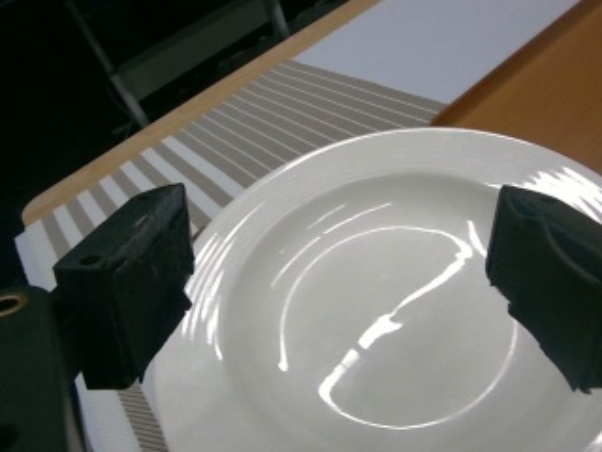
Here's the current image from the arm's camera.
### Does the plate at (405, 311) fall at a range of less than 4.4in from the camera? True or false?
False

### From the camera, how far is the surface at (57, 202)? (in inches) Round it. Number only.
16

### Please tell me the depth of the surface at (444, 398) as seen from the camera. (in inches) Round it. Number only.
6

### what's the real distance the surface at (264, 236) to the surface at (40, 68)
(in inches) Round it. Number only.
64

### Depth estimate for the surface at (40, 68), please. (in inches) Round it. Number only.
57

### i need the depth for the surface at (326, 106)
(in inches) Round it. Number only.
14

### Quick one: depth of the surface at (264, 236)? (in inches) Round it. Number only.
9

